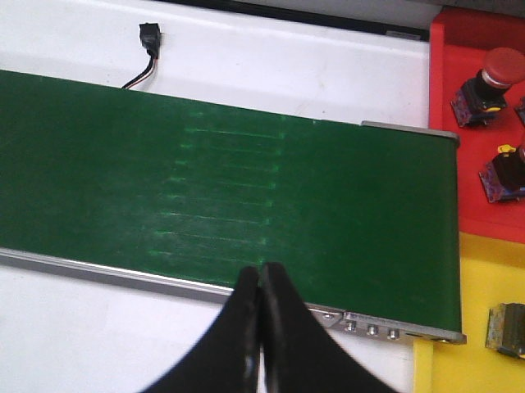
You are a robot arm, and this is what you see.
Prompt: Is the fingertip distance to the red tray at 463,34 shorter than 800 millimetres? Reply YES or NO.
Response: YES

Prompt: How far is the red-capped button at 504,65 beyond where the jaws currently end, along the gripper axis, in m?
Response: 0.259

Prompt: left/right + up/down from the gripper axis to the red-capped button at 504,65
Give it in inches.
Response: right by 7.9 and up by 1.9

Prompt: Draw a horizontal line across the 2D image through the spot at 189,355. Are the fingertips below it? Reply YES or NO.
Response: NO

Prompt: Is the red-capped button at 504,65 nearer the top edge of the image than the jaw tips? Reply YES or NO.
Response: YES

